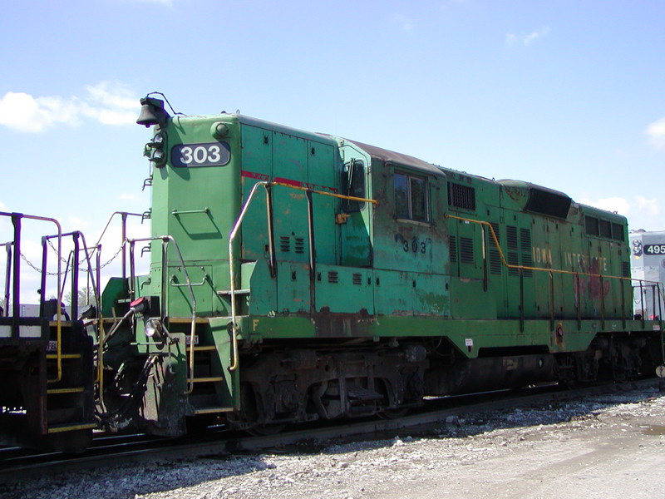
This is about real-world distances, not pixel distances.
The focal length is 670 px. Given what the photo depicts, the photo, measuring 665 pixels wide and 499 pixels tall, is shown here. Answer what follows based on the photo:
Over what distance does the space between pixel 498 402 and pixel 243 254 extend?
5160 mm

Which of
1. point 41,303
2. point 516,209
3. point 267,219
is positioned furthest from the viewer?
point 516,209

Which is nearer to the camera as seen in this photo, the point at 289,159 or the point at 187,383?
the point at 187,383

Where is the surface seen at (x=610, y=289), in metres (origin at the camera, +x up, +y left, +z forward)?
(-0.83, -5.73, 13.90)

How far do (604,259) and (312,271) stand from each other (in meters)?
8.97

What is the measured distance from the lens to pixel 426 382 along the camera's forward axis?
10.1 metres

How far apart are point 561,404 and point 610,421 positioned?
1.54 m

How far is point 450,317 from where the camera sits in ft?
30.0

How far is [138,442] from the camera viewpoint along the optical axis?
24.7 ft

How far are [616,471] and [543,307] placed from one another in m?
6.31

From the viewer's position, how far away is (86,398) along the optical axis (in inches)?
221

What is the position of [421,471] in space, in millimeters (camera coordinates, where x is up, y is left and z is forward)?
(-1928, -775, 5848)

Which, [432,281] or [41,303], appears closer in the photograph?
[41,303]

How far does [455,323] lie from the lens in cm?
916

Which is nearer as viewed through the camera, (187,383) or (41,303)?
(41,303)

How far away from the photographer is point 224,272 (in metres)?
7.34

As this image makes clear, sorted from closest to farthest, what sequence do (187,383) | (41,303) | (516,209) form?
(41,303)
(187,383)
(516,209)

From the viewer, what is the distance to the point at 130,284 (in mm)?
7750

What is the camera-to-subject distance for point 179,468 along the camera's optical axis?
6008 millimetres

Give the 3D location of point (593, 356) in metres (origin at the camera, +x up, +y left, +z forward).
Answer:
(-2.04, -5.00, 12.89)

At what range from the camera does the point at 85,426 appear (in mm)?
5547

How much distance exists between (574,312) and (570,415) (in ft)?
11.2

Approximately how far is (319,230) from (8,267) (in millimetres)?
3744
